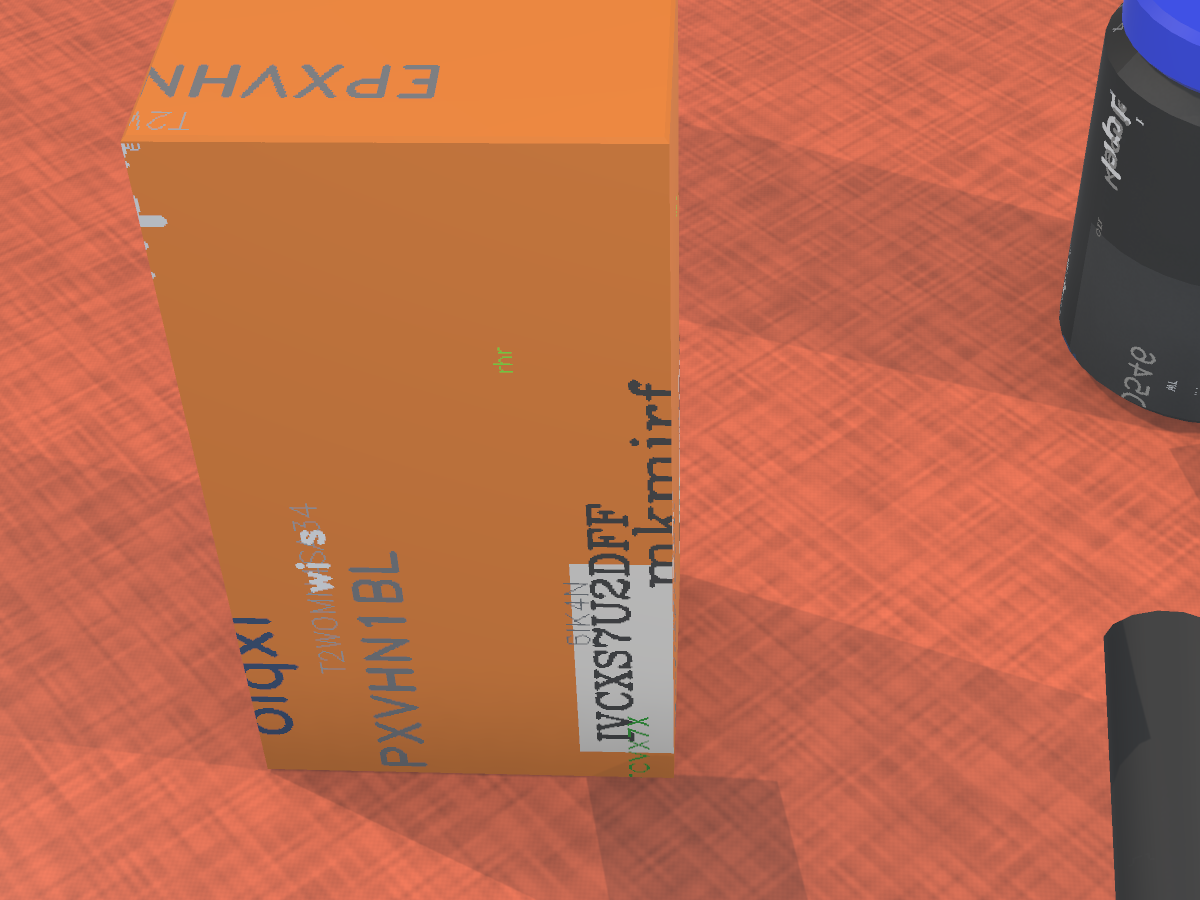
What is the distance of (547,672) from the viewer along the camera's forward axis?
16.71 inches

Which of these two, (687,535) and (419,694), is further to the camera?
(687,535)

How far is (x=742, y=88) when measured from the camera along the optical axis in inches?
25.45

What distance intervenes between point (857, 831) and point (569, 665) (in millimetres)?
74

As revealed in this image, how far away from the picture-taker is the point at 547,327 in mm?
358

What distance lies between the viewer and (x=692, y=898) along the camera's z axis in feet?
1.396

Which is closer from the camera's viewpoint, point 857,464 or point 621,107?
point 621,107

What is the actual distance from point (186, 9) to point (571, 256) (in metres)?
0.085

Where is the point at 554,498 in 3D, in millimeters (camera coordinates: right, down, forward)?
(-9, 9, 388)

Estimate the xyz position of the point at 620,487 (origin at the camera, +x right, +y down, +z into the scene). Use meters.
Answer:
(0.004, 0.007, 0.385)

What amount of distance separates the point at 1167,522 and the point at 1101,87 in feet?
0.358

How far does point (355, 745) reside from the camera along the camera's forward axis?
0.445 metres

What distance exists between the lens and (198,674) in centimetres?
47.5

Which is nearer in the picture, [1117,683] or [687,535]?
[1117,683]

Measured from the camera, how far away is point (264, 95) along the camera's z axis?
1.123 feet

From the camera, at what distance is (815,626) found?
480mm

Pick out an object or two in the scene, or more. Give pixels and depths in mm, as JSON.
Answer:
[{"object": "box", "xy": [430, 368], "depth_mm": 367}]

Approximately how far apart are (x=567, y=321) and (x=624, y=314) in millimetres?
10
